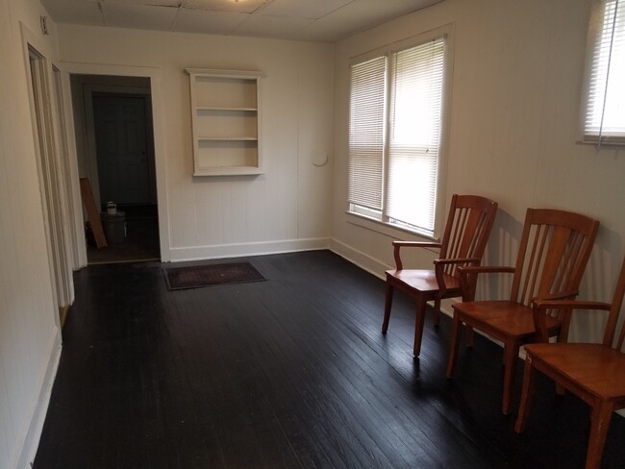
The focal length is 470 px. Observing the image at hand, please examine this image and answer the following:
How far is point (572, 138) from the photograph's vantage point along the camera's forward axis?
2.60 meters

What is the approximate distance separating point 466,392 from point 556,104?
1715 mm

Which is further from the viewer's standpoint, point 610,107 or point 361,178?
point 361,178

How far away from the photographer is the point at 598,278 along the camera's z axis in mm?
2477

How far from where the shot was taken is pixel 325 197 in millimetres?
5801

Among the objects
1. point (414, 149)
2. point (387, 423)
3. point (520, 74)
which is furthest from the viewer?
point (414, 149)

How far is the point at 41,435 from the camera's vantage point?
2.15 m

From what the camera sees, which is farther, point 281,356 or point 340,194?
point 340,194

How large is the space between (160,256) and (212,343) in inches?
99.9

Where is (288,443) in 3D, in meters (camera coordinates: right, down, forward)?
(-0.11, 0.95, 2.13)

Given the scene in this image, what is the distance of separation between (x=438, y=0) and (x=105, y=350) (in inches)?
137

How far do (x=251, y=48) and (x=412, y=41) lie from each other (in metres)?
2.00

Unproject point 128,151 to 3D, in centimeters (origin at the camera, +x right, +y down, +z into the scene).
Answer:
(-344, -156, 877)

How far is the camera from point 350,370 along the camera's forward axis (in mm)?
2811

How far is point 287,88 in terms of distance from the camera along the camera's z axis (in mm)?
5395

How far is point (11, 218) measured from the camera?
205 cm

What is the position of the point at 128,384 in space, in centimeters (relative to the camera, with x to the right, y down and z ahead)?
(-103, 84, 262)

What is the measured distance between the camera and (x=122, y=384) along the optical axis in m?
2.62

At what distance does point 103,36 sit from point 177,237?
7.12ft

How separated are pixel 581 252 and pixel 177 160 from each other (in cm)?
402

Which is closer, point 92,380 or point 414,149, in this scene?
point 92,380

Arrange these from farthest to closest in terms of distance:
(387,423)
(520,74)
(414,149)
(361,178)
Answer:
(361,178) → (414,149) → (520,74) → (387,423)

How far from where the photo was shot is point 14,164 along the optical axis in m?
2.24
